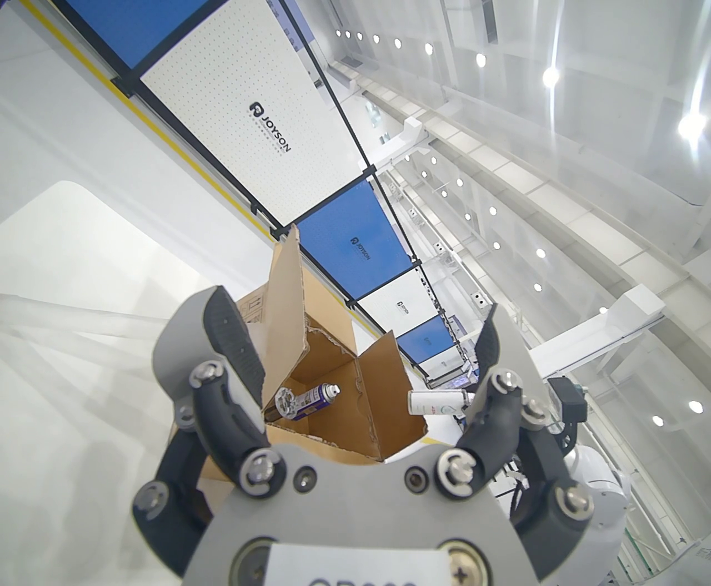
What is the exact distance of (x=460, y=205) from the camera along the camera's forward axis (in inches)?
291.18

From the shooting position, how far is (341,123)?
2247 millimetres

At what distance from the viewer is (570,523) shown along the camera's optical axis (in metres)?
0.059

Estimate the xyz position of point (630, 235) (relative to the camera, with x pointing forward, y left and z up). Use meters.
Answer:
(4.283, -4.675, 1.011)

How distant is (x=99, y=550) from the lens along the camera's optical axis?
0.711ft

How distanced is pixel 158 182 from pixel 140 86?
2.566 ft

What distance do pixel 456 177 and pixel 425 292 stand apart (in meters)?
4.647

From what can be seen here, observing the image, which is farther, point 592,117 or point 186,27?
point 592,117

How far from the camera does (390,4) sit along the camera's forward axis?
5842 millimetres

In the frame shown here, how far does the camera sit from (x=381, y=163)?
692.5 cm

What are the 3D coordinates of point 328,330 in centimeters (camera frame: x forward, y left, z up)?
(57.2, 6.7, -8.0)

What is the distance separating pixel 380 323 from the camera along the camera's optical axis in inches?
172.08

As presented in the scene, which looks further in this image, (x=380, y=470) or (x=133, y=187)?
(x=133, y=187)

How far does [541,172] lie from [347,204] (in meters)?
4.976

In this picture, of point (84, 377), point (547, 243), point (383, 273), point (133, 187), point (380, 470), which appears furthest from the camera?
point (547, 243)

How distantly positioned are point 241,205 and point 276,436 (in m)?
2.457

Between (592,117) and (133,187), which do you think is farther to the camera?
(592,117)

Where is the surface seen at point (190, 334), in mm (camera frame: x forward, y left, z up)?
(85, 55, -13)

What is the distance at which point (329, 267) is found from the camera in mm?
3201

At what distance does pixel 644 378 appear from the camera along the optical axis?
4809mm

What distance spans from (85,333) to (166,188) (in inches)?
65.23

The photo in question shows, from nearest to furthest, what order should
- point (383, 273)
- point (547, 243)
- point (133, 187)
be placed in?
point (133, 187) → point (383, 273) → point (547, 243)

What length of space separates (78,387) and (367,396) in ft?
1.509
